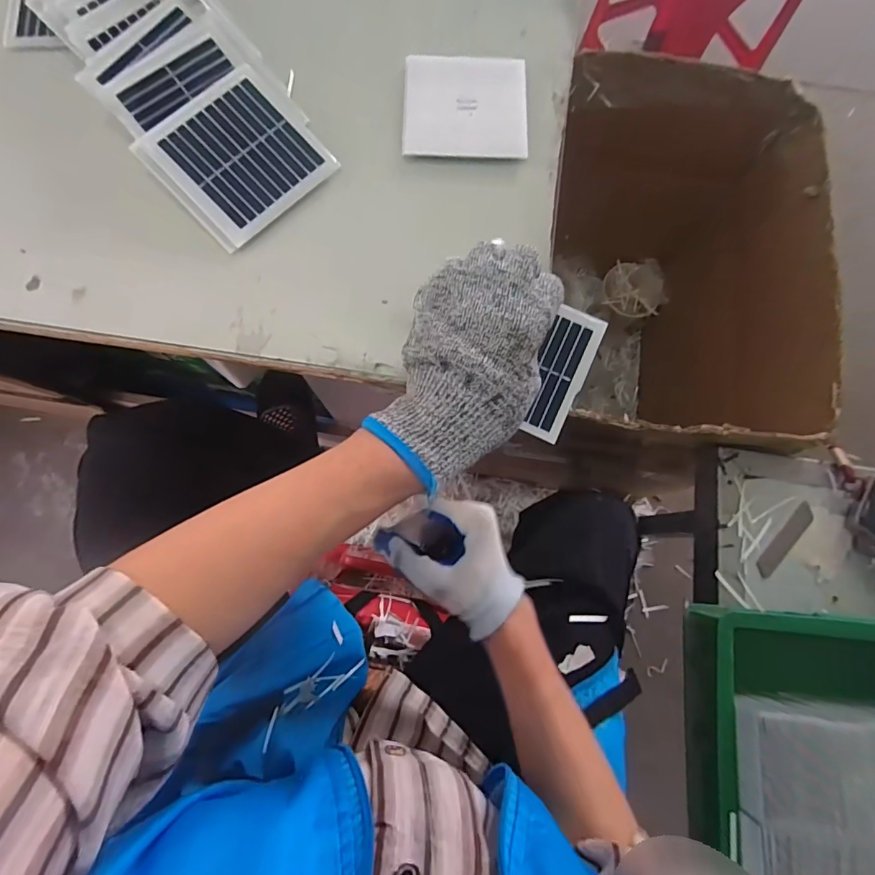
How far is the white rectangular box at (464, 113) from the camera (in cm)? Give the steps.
Endpoints: (403, 109), (526, 109)
True size ~ 9.2 cm
Size in the image = 526 - 403 = 123 px
Focal length ~ 470 px
Depth = focal length * true size / size in the image = 470 * 9.2 / 123 = 35.2 cm
